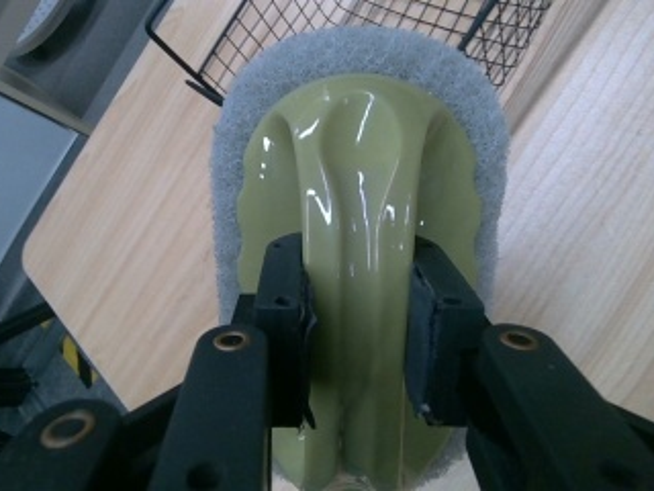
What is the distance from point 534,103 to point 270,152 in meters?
0.219

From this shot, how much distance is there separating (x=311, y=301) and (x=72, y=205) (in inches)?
16.70

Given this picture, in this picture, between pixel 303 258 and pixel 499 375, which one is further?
pixel 303 258

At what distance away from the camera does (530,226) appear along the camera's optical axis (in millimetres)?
248

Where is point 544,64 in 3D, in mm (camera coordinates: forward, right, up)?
(265, 127, 106)

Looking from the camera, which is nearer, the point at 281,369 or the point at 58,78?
the point at 281,369

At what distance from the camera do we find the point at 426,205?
100mm

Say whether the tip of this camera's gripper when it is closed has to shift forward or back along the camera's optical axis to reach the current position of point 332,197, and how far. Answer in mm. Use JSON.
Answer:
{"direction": "back", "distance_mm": 29}

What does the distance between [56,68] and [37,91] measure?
0.152 metres

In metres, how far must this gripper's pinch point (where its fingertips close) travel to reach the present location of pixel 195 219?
0.264

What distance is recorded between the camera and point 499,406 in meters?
0.065

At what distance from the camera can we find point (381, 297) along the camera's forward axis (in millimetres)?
86

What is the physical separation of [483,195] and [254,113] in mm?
59

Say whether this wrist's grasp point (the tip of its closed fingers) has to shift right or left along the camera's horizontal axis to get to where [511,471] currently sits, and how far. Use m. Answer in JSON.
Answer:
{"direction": "right", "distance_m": 0.022}

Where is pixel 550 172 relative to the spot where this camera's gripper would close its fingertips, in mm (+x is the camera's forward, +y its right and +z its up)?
(137, 119, 48)

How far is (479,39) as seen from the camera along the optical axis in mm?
282

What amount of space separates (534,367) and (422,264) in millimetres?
28

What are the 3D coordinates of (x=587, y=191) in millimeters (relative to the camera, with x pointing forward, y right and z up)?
(241, 137, 29)

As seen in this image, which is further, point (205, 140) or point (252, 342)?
point (205, 140)

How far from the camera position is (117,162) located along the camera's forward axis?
40.8 centimetres

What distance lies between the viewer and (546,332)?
23.4cm

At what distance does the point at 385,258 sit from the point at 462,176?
0.031 meters

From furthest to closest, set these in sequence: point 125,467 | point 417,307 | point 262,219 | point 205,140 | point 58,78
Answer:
point 58,78, point 205,140, point 262,219, point 417,307, point 125,467

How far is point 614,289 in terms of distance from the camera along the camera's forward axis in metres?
0.226

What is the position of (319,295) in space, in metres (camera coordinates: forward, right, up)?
(0.087, -0.002, -0.010)

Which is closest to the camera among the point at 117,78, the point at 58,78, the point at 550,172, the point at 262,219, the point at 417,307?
the point at 417,307

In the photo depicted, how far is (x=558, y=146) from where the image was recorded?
0.251 meters
